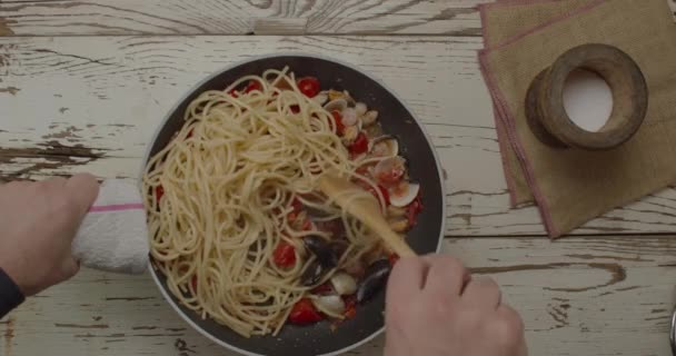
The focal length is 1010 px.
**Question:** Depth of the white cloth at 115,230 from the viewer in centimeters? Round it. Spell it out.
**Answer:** Ninety centimetres.

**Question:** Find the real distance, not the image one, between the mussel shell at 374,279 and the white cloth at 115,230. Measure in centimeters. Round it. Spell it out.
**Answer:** Twenty-four centimetres.

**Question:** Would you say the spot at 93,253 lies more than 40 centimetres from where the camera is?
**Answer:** Yep.

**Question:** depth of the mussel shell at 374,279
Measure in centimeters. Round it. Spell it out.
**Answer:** Ninety-six centimetres.

